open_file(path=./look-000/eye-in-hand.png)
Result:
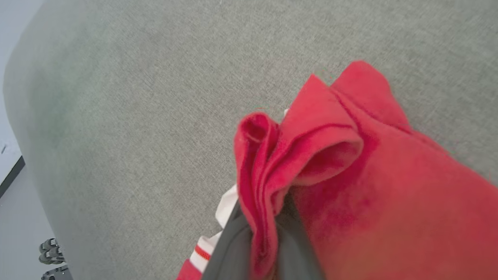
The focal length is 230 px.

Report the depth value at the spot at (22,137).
28.6 centimeters.
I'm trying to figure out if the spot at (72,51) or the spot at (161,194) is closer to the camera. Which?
The spot at (161,194).
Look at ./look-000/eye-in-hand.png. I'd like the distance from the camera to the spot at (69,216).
22.1 centimeters.
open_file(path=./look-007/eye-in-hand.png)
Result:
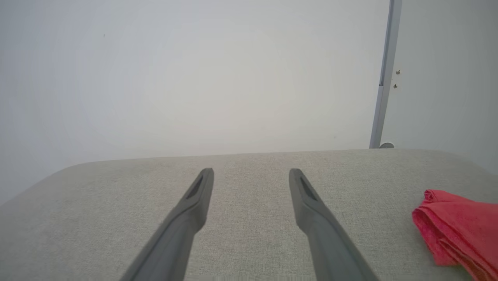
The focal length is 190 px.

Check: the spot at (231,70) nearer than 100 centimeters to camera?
Yep.
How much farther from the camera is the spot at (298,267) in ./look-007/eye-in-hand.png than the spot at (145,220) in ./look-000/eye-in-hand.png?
2.8 centimeters.
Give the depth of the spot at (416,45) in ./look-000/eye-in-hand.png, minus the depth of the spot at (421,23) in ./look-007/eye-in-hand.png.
-30.8 centimeters.
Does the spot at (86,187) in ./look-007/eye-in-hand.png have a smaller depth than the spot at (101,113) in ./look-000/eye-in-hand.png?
Nope.
